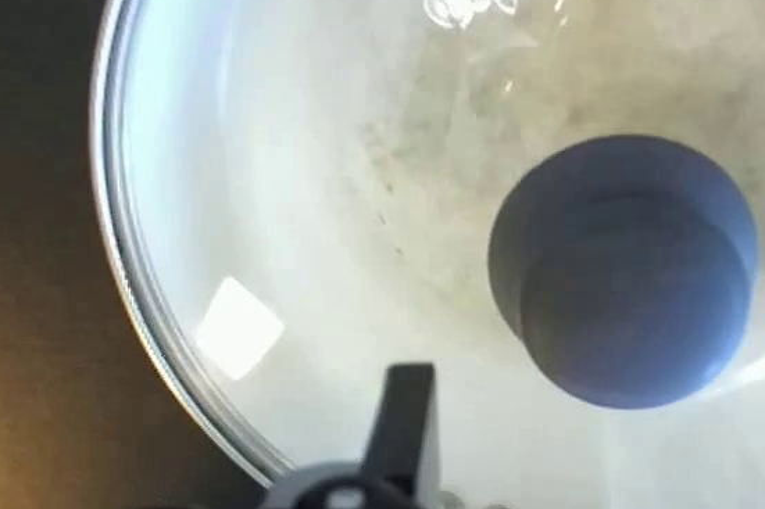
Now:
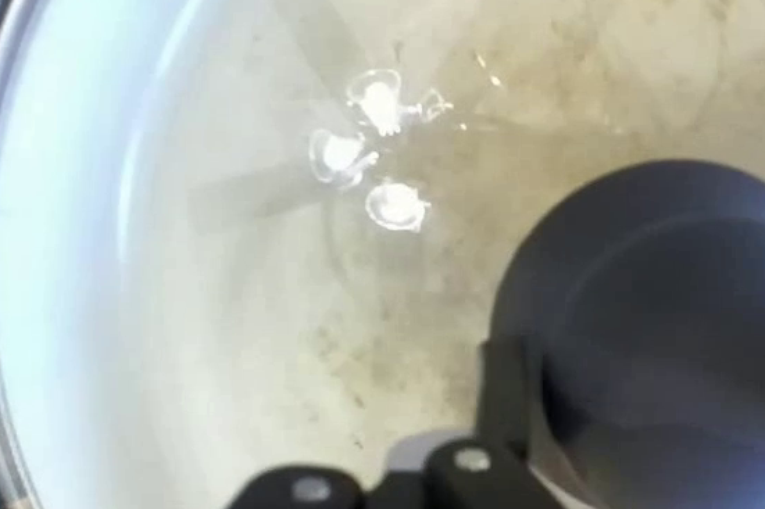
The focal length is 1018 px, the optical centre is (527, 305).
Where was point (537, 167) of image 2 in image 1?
[576, 38]
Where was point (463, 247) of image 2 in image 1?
[498, 88]
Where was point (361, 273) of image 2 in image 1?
[411, 90]
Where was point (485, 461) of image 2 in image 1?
on the gripper
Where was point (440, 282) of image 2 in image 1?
[474, 112]
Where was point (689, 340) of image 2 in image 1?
[630, 271]
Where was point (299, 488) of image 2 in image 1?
on the gripper
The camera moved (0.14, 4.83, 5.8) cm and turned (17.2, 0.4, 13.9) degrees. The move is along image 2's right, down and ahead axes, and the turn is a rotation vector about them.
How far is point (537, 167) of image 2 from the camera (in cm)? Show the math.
Same point in image 1: (576, 38)
Lens distortion: small
Corrected for the turn = (576, 38) rotated by (-17.2, -0.4, -13.9) degrees = (540, 344)
Shift in y = 344 - 167 = 177 px
Pixels from centre = 344 - 305 = 39 px
Depth = (focal length * move down - pixels from centre * move ahead) / shift = (1018 * 4.83 - 39 * 5.8) / 177 = (4916.94 - 226.2) / 177 = 4690.74 / 177 = 26.5 cm
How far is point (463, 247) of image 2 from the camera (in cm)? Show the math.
Same point in image 1: (498, 88)
Lens distortion: small
Corrected for the turn = (498, 88) rotated by (-17.2, -0.4, -13.9) degrees = (478, 408)
Shift in y = 408 - 247 = 161 px
Pixels from centre = 408 - 305 = 103 px
Depth = (focal length * move down - pixels from centre * move ahead) / shift = (1018 * 4.83 - 103 * 5.8) / 161 = (4916.94 - 597.4) / 161 = 4319.54 / 161 = 26.8 cm
